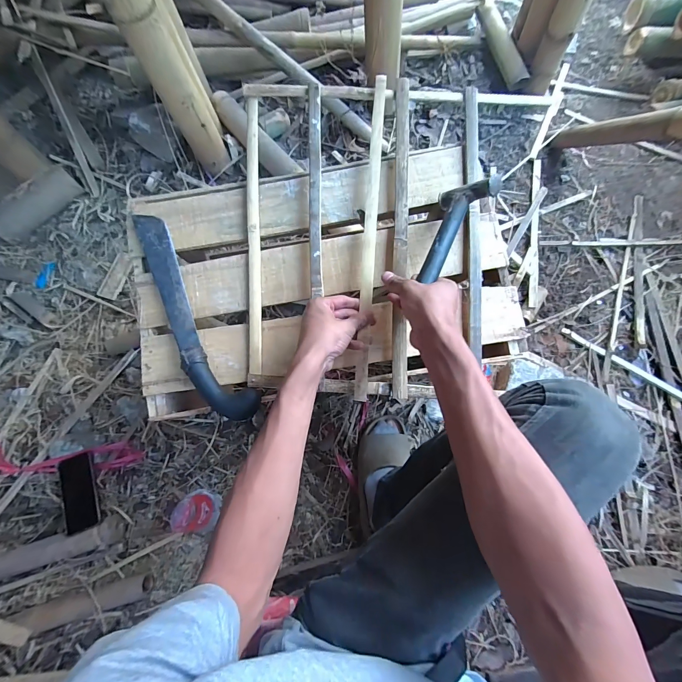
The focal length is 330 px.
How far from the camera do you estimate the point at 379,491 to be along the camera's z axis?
2.070 feet

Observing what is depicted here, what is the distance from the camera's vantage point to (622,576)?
2.097 feet

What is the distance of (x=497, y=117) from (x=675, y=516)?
114.7 centimetres

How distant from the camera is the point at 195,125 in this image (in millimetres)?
849

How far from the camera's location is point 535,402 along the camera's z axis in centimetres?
33.0

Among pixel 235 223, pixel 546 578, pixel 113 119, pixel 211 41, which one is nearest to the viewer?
pixel 546 578

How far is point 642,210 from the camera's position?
3.073 feet

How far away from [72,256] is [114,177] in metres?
0.28

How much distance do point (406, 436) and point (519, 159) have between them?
0.88m

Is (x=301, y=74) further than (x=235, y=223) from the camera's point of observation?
Yes

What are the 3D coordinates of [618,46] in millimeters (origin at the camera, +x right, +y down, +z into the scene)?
(977, -1037, 1151)

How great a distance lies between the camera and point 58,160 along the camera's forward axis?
0.95 meters

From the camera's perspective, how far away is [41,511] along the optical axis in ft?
2.42

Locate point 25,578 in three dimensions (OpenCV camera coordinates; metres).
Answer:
(-0.666, 0.501, 0.690)

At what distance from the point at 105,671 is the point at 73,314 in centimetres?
96.5

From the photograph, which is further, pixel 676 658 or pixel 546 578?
pixel 676 658

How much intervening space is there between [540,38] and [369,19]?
0.49 m

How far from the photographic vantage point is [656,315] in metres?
0.84

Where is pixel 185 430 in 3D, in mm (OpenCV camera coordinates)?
(-376, 217, 791)

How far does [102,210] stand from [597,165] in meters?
1.50

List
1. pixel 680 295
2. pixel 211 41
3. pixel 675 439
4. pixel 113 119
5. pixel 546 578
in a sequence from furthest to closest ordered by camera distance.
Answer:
pixel 113 119
pixel 211 41
pixel 680 295
pixel 675 439
pixel 546 578

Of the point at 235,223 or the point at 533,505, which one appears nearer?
the point at 533,505

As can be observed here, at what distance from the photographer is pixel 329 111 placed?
0.99 meters
